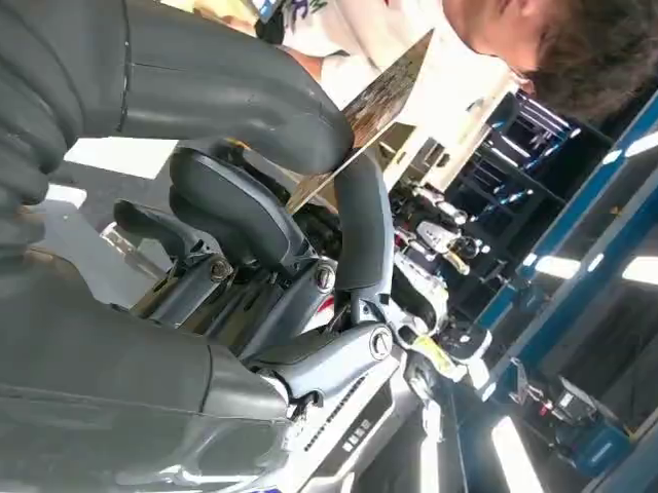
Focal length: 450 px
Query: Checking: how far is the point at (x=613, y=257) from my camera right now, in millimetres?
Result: About 3718 millimetres
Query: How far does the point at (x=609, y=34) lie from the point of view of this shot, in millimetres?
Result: About 544 millimetres
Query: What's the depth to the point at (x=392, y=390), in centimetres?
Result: About 732.3 centimetres
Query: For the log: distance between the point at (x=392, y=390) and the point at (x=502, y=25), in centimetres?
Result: About 726.0 centimetres
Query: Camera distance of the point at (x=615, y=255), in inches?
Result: About 146.3 inches
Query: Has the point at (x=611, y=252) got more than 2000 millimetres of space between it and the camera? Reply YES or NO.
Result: YES
